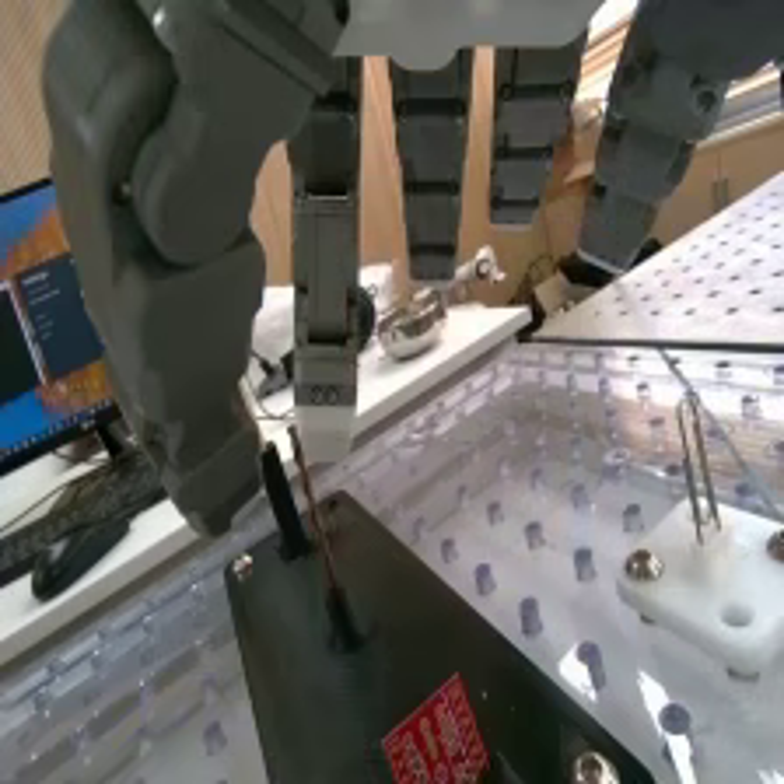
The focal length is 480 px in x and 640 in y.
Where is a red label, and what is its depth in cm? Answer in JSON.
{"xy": [439, 733], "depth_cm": 9.8}
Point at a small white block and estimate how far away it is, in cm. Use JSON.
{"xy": [680, 603], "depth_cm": 12.2}
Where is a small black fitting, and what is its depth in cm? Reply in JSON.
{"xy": [344, 617], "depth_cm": 15.6}
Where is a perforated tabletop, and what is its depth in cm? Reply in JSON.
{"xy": [523, 526], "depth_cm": 18.8}
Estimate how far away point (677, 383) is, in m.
0.233
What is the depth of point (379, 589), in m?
0.175
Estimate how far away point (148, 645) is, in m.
0.225
